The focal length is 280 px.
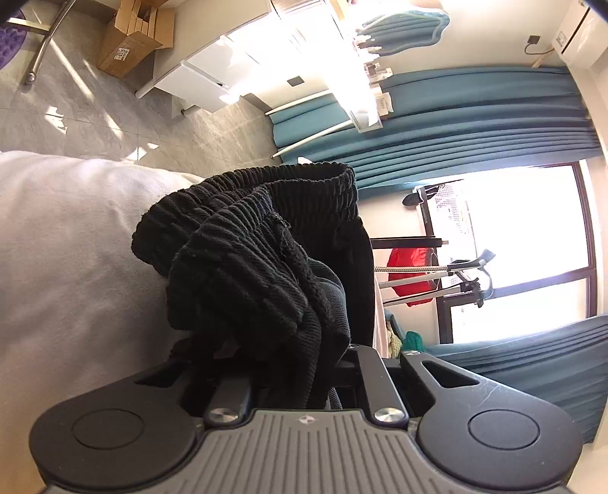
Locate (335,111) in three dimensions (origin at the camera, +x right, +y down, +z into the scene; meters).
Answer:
(0.182, -1.054, 1.757)

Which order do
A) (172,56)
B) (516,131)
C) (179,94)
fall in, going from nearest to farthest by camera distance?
1. (172,56)
2. (179,94)
3. (516,131)

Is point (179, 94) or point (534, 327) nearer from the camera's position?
point (179, 94)

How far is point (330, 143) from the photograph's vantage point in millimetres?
1820

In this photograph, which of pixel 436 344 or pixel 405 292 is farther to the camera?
pixel 436 344

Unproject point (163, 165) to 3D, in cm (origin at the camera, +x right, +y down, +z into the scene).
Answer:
(-59.0, -40.1, 99.7)

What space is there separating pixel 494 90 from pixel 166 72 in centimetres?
196.0

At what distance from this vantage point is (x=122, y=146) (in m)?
0.804

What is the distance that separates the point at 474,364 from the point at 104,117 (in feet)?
7.771

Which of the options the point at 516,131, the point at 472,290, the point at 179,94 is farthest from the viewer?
the point at 516,131

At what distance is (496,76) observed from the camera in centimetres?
133.5

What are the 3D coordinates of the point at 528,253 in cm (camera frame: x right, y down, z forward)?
(161.9, -7.8, 163.5)

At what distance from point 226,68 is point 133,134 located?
0.430 metres

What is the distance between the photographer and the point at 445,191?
6.057ft

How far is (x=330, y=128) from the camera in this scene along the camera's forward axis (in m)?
1.646

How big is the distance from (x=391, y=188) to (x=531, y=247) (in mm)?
1173

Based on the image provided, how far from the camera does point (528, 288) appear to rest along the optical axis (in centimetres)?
161.0

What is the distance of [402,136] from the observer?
1648 mm

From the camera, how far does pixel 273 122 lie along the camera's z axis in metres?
1.952

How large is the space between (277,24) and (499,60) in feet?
5.773

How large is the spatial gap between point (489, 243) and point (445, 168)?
66.1 cm

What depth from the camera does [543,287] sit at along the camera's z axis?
5.116 feet
